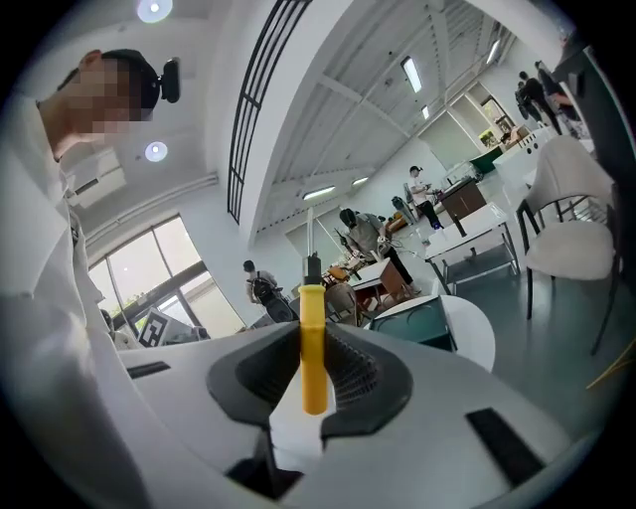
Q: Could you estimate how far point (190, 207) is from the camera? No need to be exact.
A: 11 ft.
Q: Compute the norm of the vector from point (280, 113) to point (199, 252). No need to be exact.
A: 12 ft.
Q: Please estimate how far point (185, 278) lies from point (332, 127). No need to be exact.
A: 15 ft.
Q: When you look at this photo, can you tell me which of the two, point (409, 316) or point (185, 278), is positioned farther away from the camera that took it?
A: Point (185, 278).
